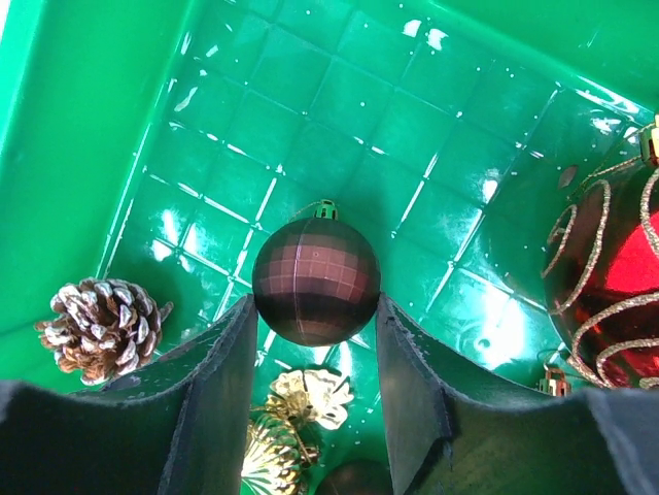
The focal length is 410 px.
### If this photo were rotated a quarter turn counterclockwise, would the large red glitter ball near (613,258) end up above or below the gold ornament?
above

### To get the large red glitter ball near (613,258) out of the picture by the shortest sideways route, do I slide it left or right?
right

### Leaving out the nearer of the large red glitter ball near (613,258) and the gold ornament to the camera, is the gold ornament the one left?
yes

